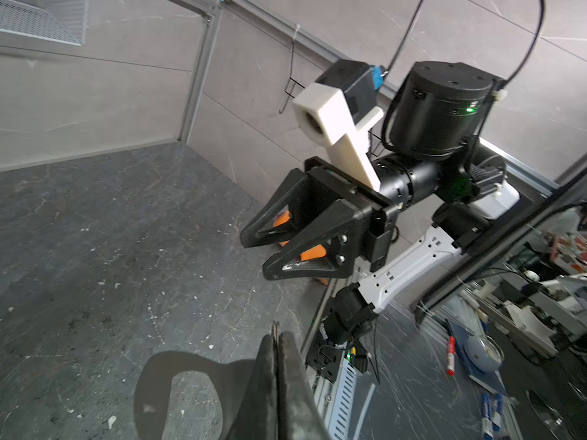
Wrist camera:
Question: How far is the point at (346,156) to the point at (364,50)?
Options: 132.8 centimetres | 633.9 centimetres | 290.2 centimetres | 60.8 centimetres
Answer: 60.8 centimetres

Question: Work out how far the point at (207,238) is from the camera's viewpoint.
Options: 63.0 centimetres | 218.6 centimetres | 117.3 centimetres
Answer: 63.0 centimetres

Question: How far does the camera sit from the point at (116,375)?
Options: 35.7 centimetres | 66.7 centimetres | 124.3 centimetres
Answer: 35.7 centimetres

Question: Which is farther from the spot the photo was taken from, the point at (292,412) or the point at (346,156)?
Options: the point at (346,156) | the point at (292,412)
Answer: the point at (346,156)

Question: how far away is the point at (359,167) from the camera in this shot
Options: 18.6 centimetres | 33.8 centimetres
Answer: 18.6 centimetres

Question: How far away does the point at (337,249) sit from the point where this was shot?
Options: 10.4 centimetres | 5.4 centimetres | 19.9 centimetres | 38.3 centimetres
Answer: 19.9 centimetres

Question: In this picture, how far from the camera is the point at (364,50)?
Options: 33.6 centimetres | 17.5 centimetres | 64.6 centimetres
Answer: 64.6 centimetres

